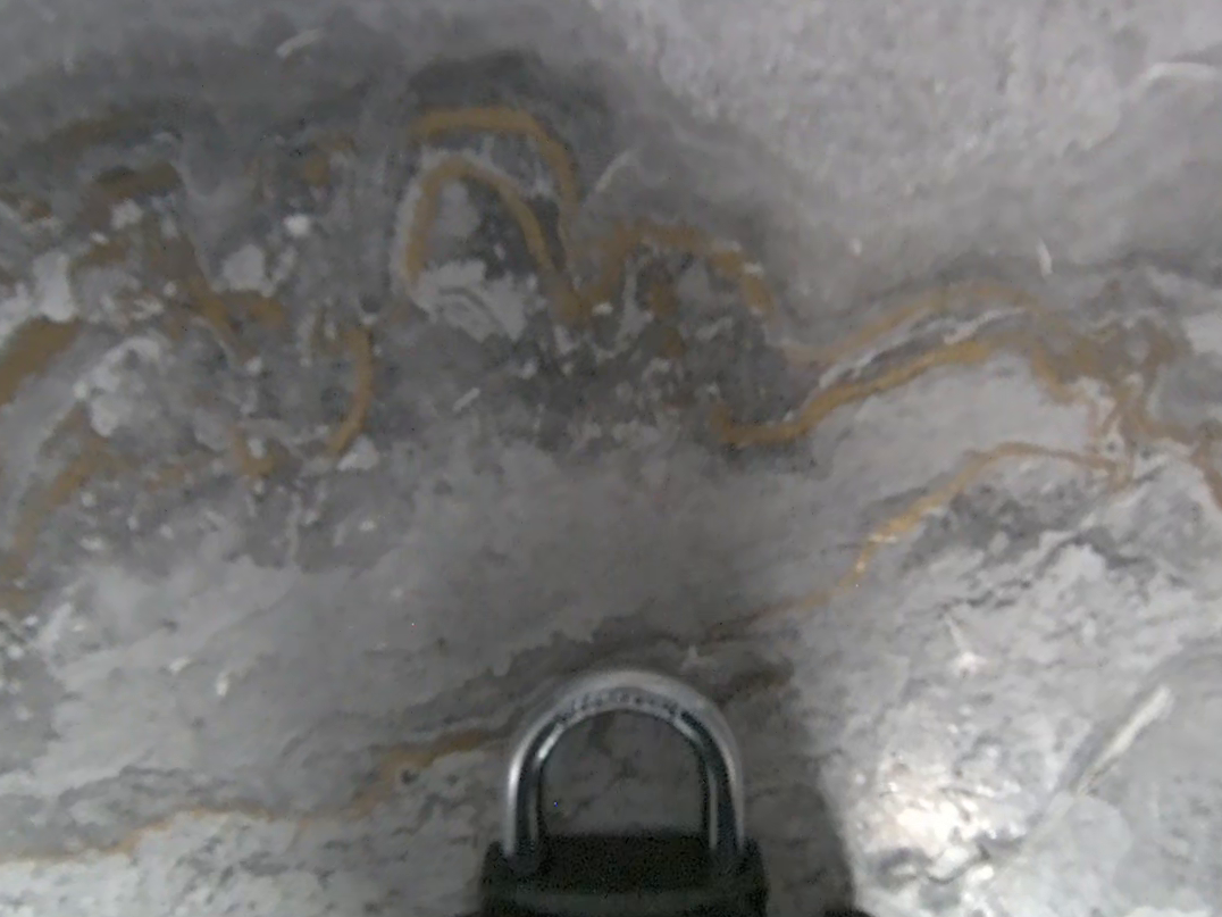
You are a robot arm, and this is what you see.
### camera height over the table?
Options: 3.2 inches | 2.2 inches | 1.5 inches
3.2 inches

